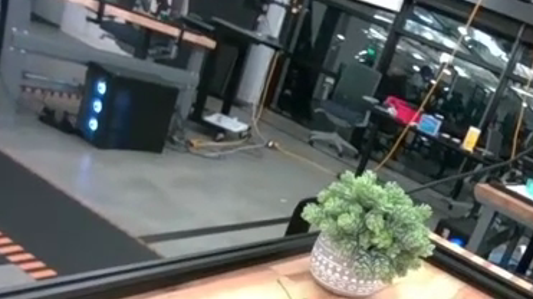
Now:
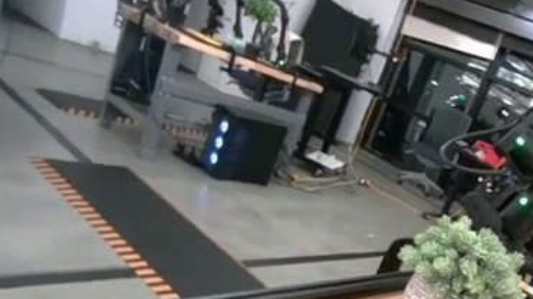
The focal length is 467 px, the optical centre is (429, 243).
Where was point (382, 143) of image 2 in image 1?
[289, 102]
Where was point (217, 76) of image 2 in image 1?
[85, 29]
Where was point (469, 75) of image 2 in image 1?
[376, 28]
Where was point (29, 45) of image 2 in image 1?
out of view
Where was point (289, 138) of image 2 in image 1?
[182, 100]
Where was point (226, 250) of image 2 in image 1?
[119, 227]
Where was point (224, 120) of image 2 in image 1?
[101, 80]
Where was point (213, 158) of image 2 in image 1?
[92, 125]
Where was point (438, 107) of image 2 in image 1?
[346, 62]
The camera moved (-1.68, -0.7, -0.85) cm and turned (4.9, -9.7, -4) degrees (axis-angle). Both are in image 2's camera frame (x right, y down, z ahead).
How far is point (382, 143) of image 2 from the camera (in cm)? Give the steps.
Same point in image 1: (289, 102)
Lens distortion: small
With the camera's turn undone = (289, 102) rotated by (-4.9, 9.7, 4) degrees = (382, 142)
Shift in y = 142 - 143 = -1 px, too small to triangulate
Depth ≈ 514.4 cm
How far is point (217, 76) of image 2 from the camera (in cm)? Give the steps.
Same point in image 1: (85, 29)
Lens distortion: too large to triangulate
Depth ≈ 341.0 cm
